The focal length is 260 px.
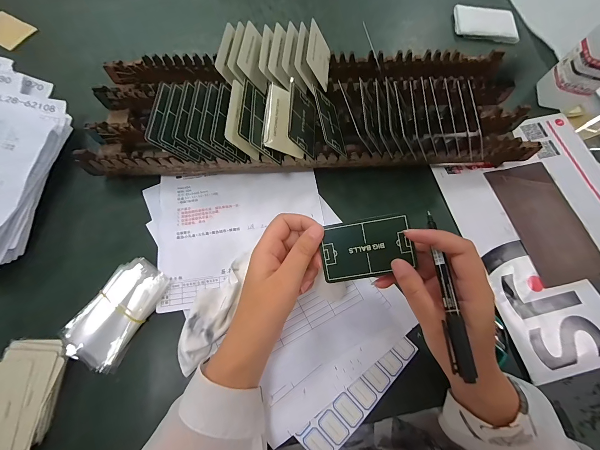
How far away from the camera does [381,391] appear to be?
28.3 centimetres

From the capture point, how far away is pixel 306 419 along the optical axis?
10.79 inches

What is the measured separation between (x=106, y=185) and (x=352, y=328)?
374 millimetres

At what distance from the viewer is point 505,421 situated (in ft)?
0.720

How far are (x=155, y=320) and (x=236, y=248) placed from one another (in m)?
0.121

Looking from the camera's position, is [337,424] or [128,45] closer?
[337,424]

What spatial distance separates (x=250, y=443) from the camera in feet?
0.769

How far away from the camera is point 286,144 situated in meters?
0.316

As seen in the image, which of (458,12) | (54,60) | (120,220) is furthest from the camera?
(458,12)

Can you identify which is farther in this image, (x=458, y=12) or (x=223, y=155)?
(x=458, y=12)

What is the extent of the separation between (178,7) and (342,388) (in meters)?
0.677

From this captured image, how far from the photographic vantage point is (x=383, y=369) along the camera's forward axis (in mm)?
290

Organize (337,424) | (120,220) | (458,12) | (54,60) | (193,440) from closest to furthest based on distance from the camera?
(193,440), (337,424), (120,220), (54,60), (458,12)

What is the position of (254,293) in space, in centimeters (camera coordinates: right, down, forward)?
(-3.9, 5.8, 22.6)

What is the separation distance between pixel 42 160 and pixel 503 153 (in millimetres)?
595

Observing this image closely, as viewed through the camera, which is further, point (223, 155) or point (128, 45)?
point (128, 45)

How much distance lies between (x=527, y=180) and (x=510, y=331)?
0.691 ft

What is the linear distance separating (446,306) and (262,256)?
6.14 inches

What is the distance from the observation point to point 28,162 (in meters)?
0.331

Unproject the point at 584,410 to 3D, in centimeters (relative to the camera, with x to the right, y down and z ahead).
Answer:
(99.6, 64.9, 92.5)

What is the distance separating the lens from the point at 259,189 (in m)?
0.363

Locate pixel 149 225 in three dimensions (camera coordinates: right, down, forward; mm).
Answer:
(-195, 1, 343)

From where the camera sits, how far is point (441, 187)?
0.369 m
